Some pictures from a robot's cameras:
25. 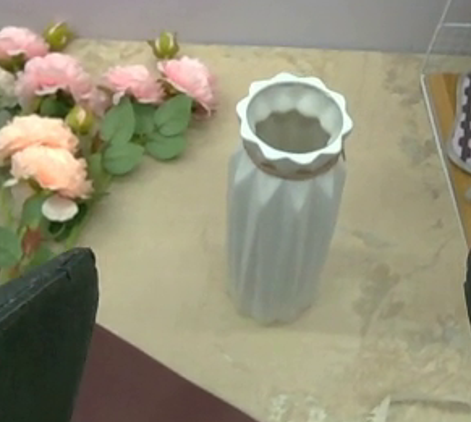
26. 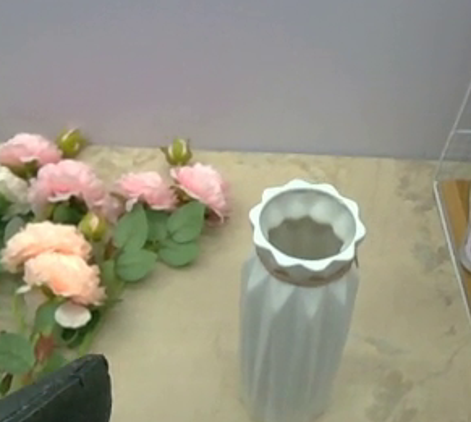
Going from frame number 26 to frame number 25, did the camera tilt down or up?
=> down
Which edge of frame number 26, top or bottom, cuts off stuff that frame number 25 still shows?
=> bottom
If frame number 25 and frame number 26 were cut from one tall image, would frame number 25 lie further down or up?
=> down
